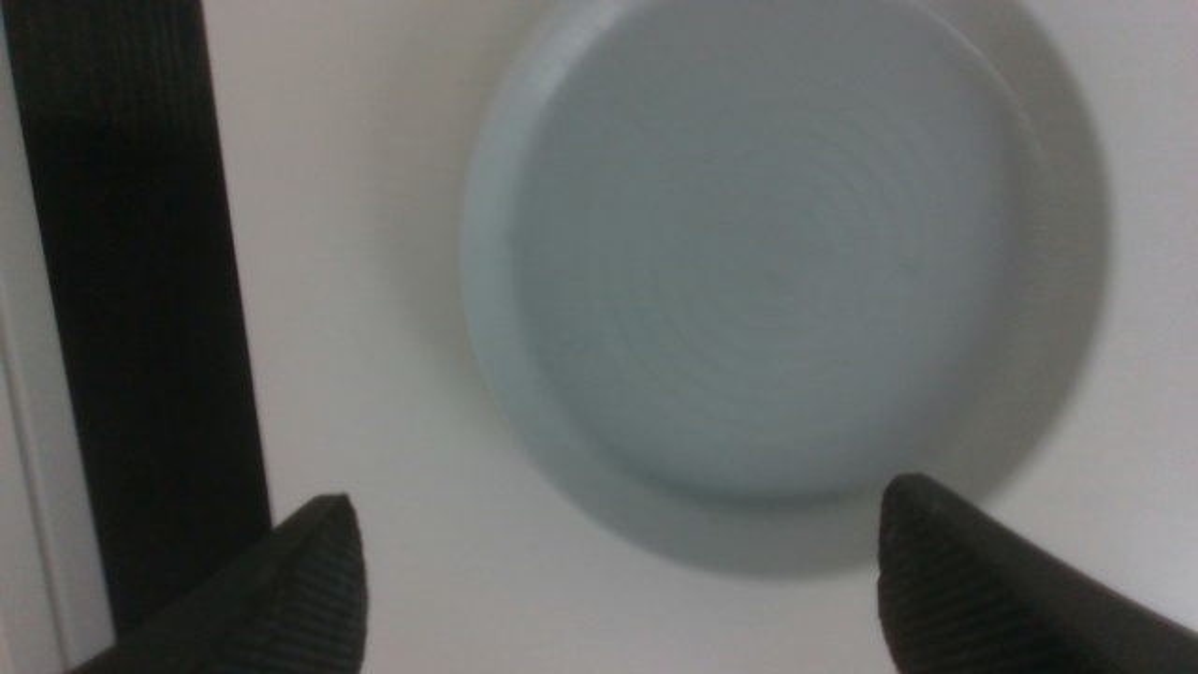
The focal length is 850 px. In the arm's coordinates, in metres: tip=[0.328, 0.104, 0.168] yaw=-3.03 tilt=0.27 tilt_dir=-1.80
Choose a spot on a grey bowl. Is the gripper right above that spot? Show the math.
Grey bowl: at (787, 263)
Where the gripper would land: (570, 389)
Gap right in the picture ≈ 0.066 m
Gap up in the picture ≈ 0.037 m
Picture right, in the arm's axes = (cos(yaw), sin(yaw)) = (cos(-3.03), sin(-3.03)) = (-0.994, -0.111)
Picture up, in the arm's axes = (-sin(yaw), cos(yaw)) = (0.111, -0.994)
Move = gap right × picture right + gap up × picture up = 0.066 × (-0.994, -0.111) + 0.037 × (0.111, -0.994) = (-0.061, -0.044) m
New position = tip + move = (0.328, 0.104) + (-0.061, -0.044) = (0.267, 0.060) m
Length of the move = √((-0.061)² + (-0.044)²) = 0.075 m
Lined up (within 0.02 m)? 0.075 ≥ 0.02, so no
